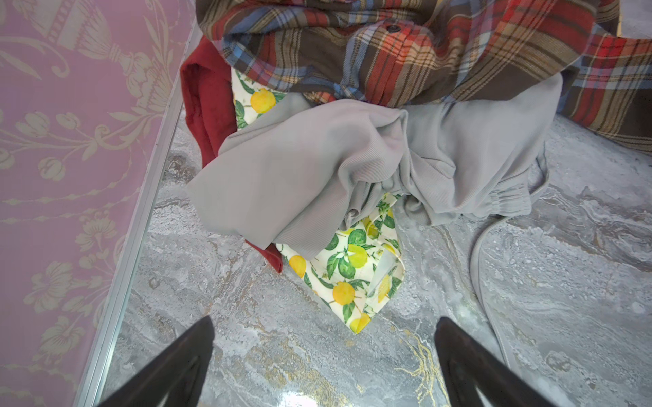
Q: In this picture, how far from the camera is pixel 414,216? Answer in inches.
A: Estimated at 9.9 inches.
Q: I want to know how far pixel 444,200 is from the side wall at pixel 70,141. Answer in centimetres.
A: Somewhere around 40.9 centimetres.
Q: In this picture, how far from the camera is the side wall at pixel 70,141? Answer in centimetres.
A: 26.3 centimetres, roughly.
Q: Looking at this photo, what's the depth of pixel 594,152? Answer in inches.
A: Roughly 10.2 inches.
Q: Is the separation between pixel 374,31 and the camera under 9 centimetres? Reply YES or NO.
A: NO
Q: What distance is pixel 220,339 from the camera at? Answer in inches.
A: It's roughly 9.9 inches from the lens.
